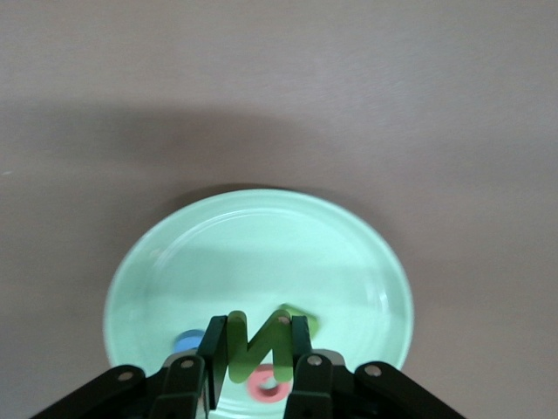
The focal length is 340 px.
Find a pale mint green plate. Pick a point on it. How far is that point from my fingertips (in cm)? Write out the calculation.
Where the fingertips would meet: pixel (258, 333), depth ≈ 16.4 cm
Pale mint green plate: pixel (253, 250), depth ≈ 22.5 cm
Ahead = object depth - fingertip depth = 22.5 - 16.4 = 6.1 cm
Right of the fingertips ≈ -0.8 cm
Down from the fingertips ≈ -3.3 cm
Total distance = √(ahead² + right² + down²) = √(6.1² + (-0.8)² + (-3.3)²) = 7.0 cm
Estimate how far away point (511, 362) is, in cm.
26.5
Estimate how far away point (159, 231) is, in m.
0.196
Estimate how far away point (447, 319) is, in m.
0.252
